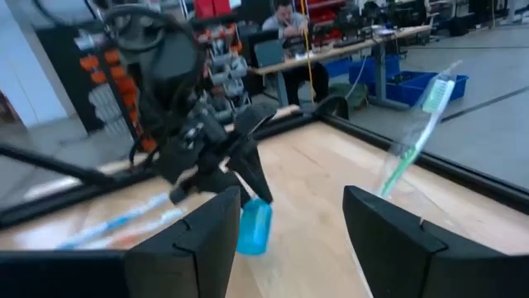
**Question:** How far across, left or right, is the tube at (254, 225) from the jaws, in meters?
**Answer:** From here, 0.024 meters to the left.

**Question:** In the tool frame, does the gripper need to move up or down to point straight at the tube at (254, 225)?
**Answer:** In the gripper's frame, the vertical direction toward the tube at (254, 225) is down.

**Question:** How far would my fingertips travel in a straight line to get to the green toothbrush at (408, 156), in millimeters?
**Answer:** 195 millimeters.

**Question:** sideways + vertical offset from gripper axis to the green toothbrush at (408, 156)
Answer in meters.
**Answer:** It's 0.127 meters to the right and 0.041 meters down in the gripper's frame.

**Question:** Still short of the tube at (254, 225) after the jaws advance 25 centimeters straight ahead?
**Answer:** nope

